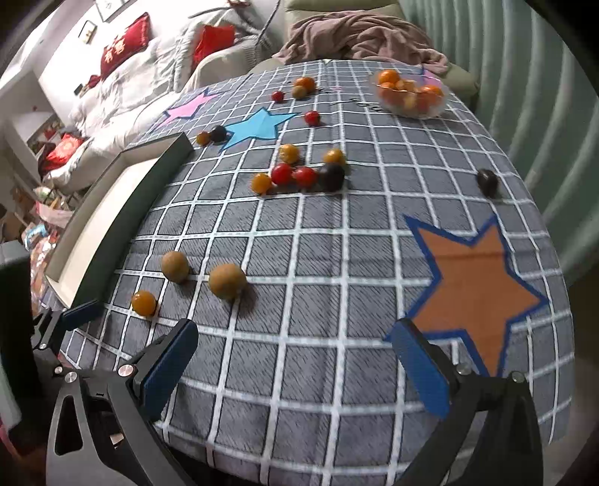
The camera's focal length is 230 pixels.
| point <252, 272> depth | 176 mm |
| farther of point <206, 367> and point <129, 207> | point <129, 207> |
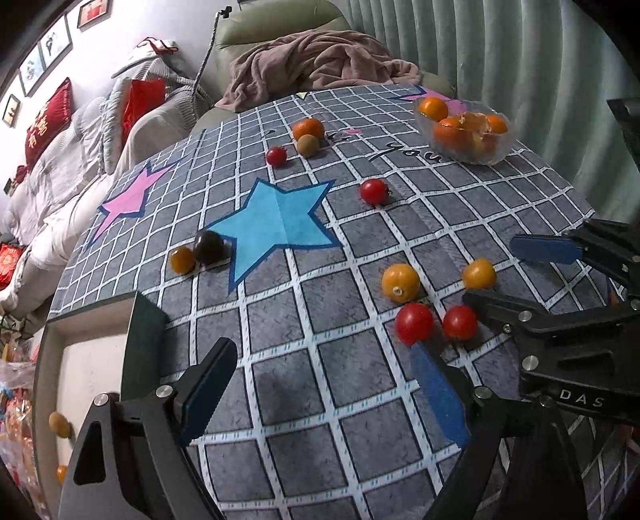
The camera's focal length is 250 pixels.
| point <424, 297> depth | 141 mm |
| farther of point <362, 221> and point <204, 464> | point <362, 221> |
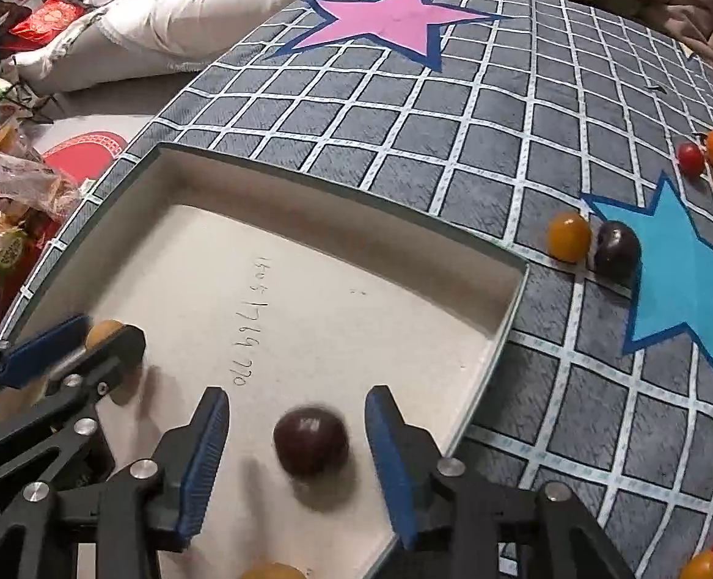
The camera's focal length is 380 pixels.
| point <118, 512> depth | 52 mm |
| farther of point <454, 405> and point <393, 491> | point <454, 405> |
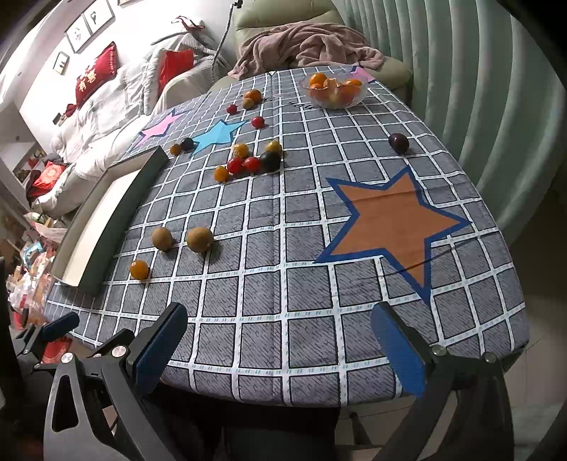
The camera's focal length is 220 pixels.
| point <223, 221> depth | 232 mm |
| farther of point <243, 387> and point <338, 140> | point <338, 140> |
